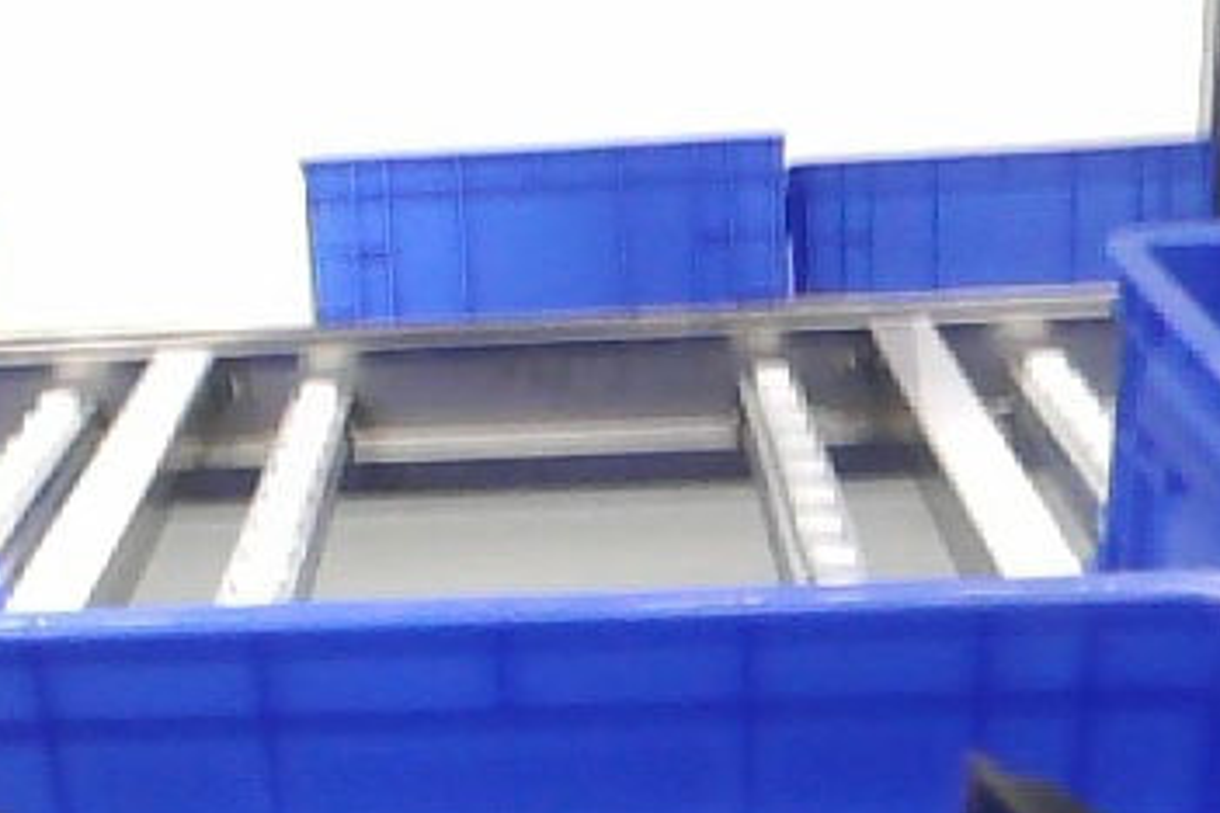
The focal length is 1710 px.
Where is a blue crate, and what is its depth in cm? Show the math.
Pixel: (623, 227)
Opposite edges: (313, 244), (781, 219)
Size in the image = √((781 - 313)² + (244 - 219)²) = 469 px
Real size ≈ 41.4 cm
Depth = focal length · real size / size in the image = 1710 · 41.4 / 469 = 150.9 cm
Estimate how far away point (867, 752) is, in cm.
49.3
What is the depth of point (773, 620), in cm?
47.8
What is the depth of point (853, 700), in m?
0.49
